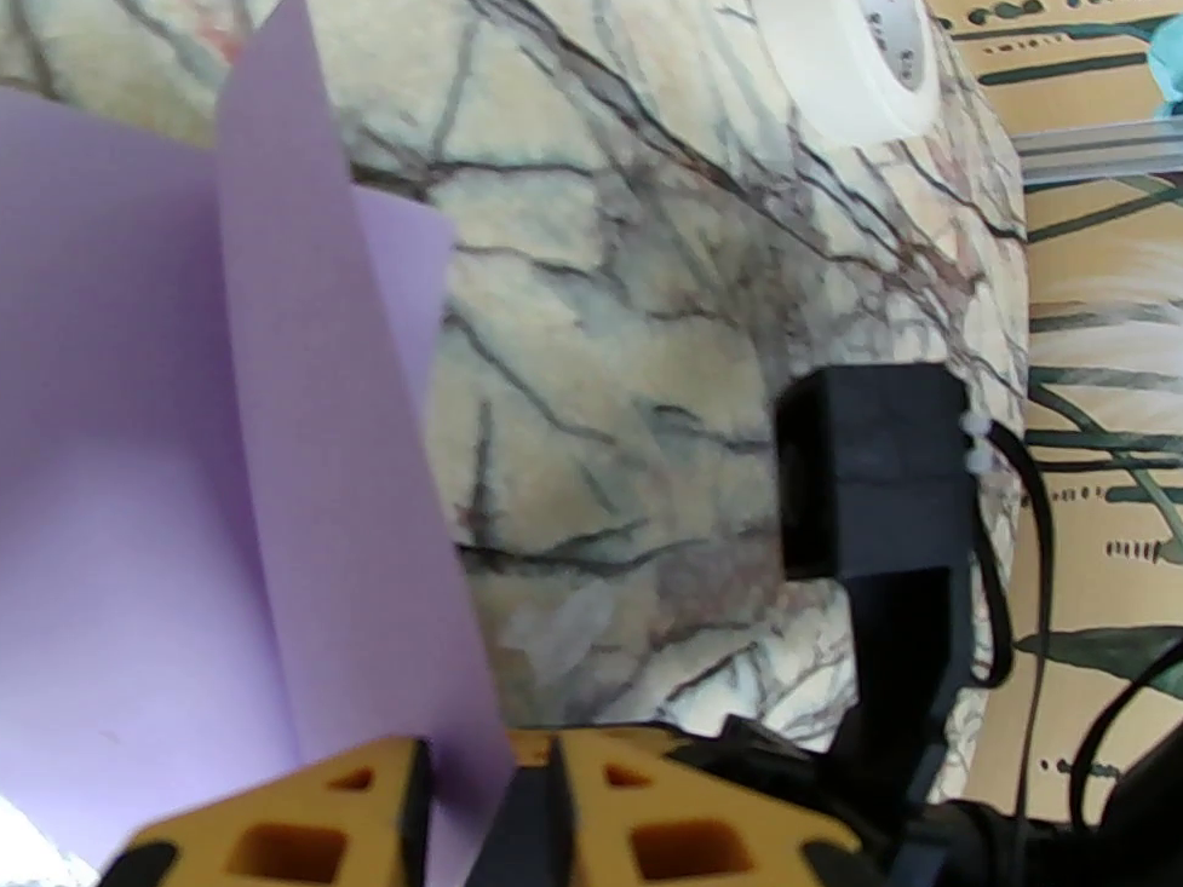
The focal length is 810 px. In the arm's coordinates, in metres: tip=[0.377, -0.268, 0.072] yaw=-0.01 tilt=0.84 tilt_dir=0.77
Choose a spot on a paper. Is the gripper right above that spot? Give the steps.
Paper: at (97, 654)
Going straight down, the gripper lands at: (239, 634)
Offset right in the picture: about -0.027 m
Offset up in the picture: about -0.001 m
Picture right, in the arm's axes = (cos(yaw), sin(yaw)) = (cos(-0.01), sin(-0.01)) = (1.000, -0.010)
Picture up, in the arm's axes = (-sin(yaw), cos(yaw)) = (0.010, 1.000)
Move = offset right * picture right + offset up * picture up = -0.027 * (1.000, -0.010) + (-0.001) * (0.010, 1.000) = (-0.027, -0.001) m
Target = tip + move = (0.377, -0.268) + (-0.027, -0.001) = (0.350, -0.269) m
Length of the move = sqrt((-0.027)^2 + (-0.001)^2) = 0.027 m
Lined up (within 0.02 m)? 0.027 >= 0.02, so no
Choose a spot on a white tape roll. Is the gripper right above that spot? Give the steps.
White tape roll: at (845, 30)
Going straight down, the gripper lands at: (239, 634)
Offset right in the picture: about 0.188 m
Offset up in the picture: about 0.174 m
Picture right, in the arm's axes = (cos(yaw), sin(yaw)) = (cos(-0.01), sin(-0.01)) = (1.000, -0.010)
Picture up, in the arm's axes = (-sin(yaw), cos(yaw)) = (0.010, 1.000)
Move = offset right * picture right + offset up * picture up = 0.188 * (1.000, -0.010) + 0.174 * (0.010, 1.000) = (0.190, 0.172) m
Target = tip + move = (0.377, -0.268) + (0.190, 0.172) = (0.567, -0.096) m
Length of the move = sqrt(0.190^2 + 0.172^2) = 0.256 m
Lined up (within 0.02 m)? 0.256 >= 0.02, so no
